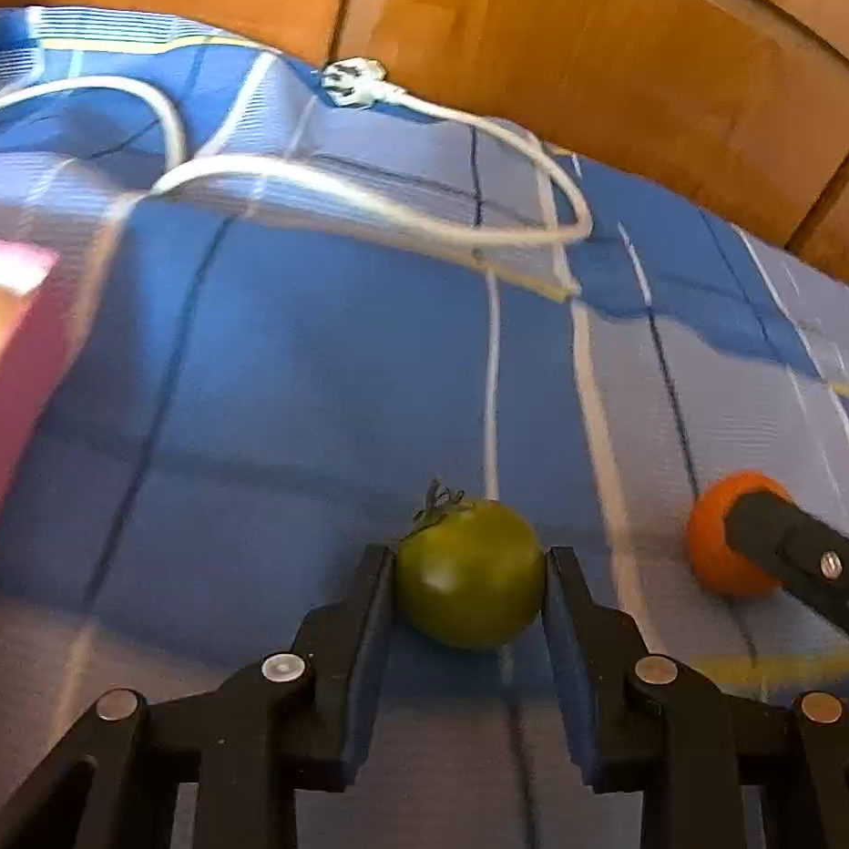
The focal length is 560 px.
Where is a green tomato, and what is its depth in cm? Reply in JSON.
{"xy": [471, 585], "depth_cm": 10.7}
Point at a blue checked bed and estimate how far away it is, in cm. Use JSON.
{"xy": [288, 417], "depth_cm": 14.7}
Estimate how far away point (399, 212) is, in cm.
17.9
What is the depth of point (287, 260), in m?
0.17
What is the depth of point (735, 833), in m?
0.04
